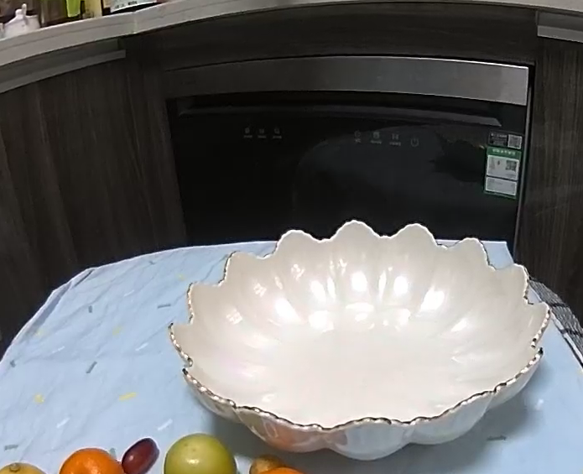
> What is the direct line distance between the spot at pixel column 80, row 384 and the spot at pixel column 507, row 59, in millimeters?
573 mm
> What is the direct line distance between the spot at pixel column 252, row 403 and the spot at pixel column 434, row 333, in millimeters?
172 mm
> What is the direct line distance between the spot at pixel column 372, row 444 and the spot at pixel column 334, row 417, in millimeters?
84 mm
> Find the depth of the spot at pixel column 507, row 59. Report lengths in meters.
0.557 m
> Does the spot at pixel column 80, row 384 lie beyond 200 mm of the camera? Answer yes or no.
yes
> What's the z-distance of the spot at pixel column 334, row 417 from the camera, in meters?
0.348 m
